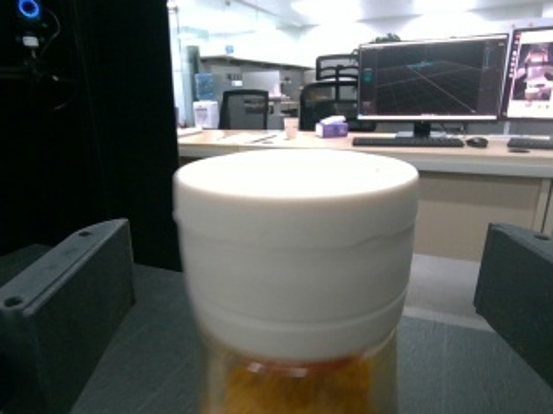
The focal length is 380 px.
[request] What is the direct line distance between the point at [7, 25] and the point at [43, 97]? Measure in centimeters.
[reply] roughly 23 cm
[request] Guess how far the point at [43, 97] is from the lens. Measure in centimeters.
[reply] Depth: 127 cm.
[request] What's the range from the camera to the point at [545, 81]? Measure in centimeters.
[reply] About 156 cm.
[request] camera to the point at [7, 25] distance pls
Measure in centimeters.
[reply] Around 116 cm.
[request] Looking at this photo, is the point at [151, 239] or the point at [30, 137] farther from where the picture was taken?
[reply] My answer is the point at [151, 239].
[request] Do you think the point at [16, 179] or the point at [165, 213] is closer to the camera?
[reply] Going with the point at [16, 179].
